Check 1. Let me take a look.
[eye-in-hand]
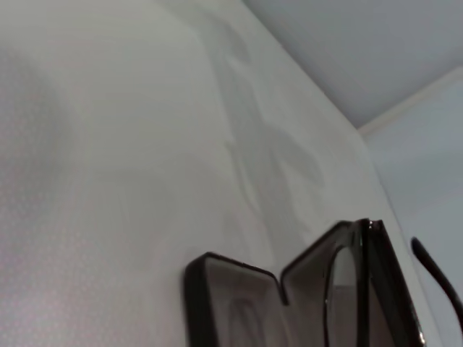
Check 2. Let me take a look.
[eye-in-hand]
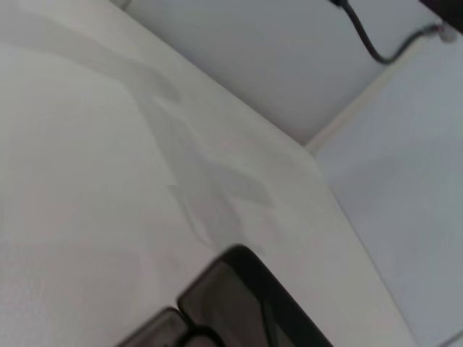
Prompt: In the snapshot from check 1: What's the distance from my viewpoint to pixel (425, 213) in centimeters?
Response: 51.0

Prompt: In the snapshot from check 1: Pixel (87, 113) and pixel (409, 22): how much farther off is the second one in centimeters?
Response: 33.2

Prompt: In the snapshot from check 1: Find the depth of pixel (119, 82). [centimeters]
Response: 23.7

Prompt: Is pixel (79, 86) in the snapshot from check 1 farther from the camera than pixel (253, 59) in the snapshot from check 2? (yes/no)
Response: No

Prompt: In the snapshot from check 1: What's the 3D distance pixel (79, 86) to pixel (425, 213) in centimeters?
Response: 42.7

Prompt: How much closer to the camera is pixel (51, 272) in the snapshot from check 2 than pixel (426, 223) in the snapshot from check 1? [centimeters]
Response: 30.2

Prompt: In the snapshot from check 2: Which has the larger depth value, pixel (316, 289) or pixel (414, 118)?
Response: pixel (414, 118)

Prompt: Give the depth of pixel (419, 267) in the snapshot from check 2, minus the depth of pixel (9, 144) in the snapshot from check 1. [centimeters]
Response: 30.7

